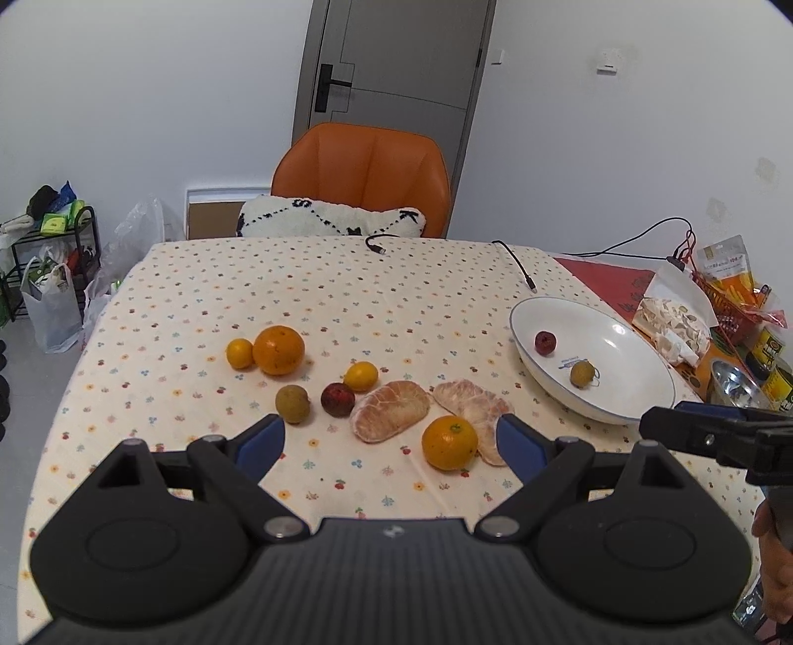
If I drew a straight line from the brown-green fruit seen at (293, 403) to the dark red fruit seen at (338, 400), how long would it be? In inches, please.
about 1.4 inches
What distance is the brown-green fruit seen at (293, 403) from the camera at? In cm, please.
about 25.3 centimeters
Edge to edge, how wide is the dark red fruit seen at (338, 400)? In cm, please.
about 2.6 centimeters
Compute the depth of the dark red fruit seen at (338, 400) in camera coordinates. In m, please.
about 0.269 meters
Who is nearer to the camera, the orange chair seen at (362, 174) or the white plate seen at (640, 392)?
the white plate
